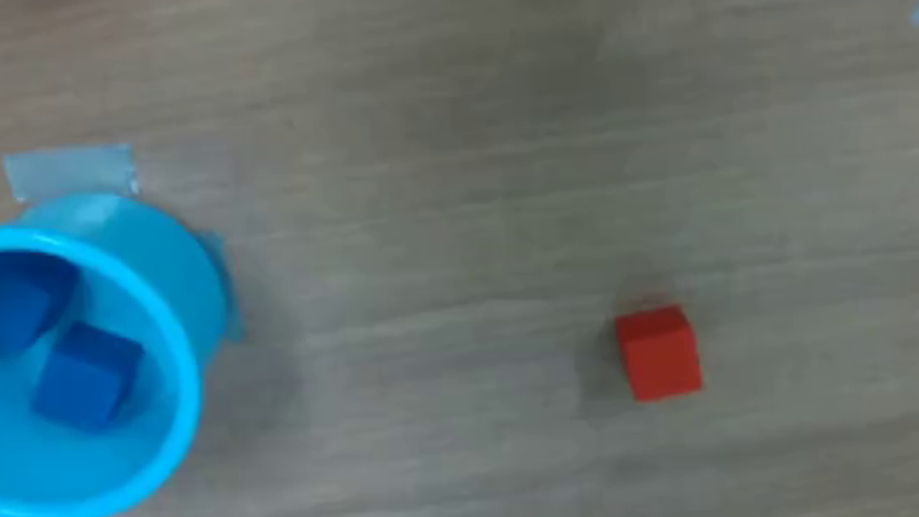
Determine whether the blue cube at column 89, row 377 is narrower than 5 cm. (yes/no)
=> Yes
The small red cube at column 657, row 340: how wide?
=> Approx. 2.6 cm
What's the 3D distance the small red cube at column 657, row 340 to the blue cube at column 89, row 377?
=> Approx. 19.8 cm
